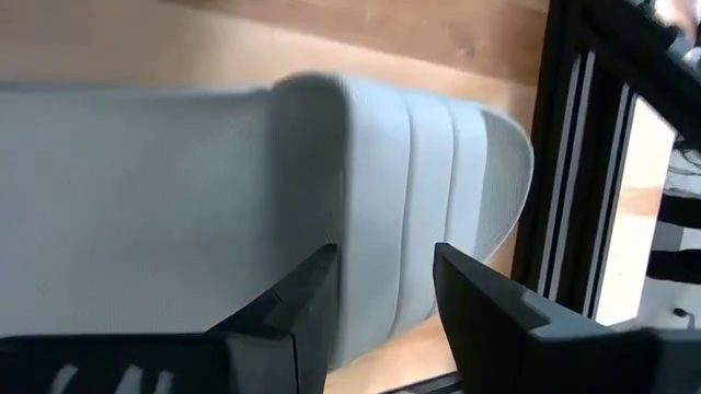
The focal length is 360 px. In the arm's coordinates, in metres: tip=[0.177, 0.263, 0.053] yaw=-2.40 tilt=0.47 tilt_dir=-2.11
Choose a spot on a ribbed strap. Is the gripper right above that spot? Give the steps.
Ribbed strap: at (385, 219)
Going straight down, the gripper lands at: (386, 253)
Gap right in the image: about 0.000 m
Gap up in the image: about 0.011 m
Image right, in the arm's axes = (cos(yaw), sin(yaw)) = (cos(-2.40), sin(-2.40)) = (-0.737, -0.675)
Image up, in the arm's axes = (-sin(yaw), cos(yaw)) = (0.675, -0.737)
Move = gap right * image right + gap up * image up = 0.000 * (-0.737, -0.675) + 0.011 * (0.675, -0.737) = (0.007, -0.008) m
New position = tip + move = (0.177, 0.263) + (0.007, -0.008) = (0.184, 0.255) m
Distance to move = sqrt(0.007^2 + (-0.008)^2) = 0.011 m
Lined up (within 0.02 m)? 0.011 < 0.02, so yes
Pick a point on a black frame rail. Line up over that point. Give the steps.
Black frame rail: at (569, 164)
Going straight down, the gripper lands at: (386, 253)
Gap right in the image: about 0.162 m
Gap up in the image: about 0.013 m
Image right, in the arm's axes = (cos(yaw), sin(yaw)) = (cos(-2.40), sin(-2.40)) = (-0.737, -0.675)
Image up, in the arm's axes = (-sin(yaw), cos(yaw)) = (0.675, -0.737)
Move = gap right * image right + gap up * image up = 0.162 * (-0.737, -0.675) + 0.013 * (0.675, -0.737) = (-0.111, -0.119) m
New position = tip + move = (0.177, 0.263) + (-0.111, -0.119) = (0.066, 0.144) m
Distance to move = sqrt((-0.111)^2 + (-0.119)^2) = 0.163 m
Lined up before moving (within 0.02 m)? 0.163 >= 0.02, so no
